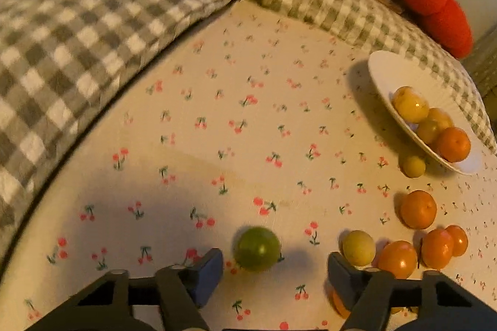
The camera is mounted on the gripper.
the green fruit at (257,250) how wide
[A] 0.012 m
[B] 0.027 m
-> [B] 0.027 m
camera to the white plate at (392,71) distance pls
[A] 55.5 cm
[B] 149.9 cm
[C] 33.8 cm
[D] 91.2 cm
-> [C] 33.8 cm
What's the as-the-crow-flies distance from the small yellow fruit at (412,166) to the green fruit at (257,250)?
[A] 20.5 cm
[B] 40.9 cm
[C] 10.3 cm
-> [A] 20.5 cm
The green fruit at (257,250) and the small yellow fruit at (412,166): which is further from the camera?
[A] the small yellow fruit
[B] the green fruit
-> [A] the small yellow fruit
